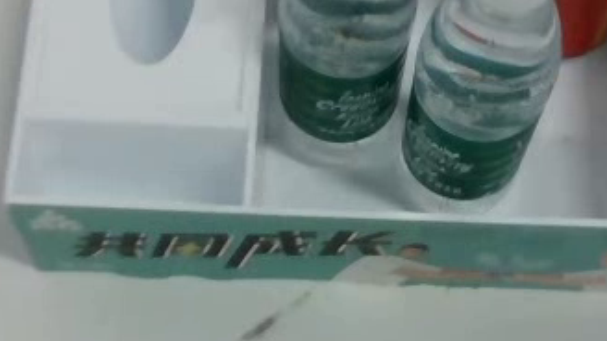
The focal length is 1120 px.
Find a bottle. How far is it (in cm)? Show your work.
Position in the image: (487, 60)
Edges: (418, 52), (554, 79)
Size in the image = sqrt((554 - 418)**2 + (79 - 52)**2) = 139 px
Actual size ~ 5.7 cm
Distance from the camera = focal length * actual size / size in the image = 1120 * 5.7 / 139 = 45.9 cm
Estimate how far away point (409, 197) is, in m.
0.571
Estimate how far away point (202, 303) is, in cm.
54.9
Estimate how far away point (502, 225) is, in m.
0.489
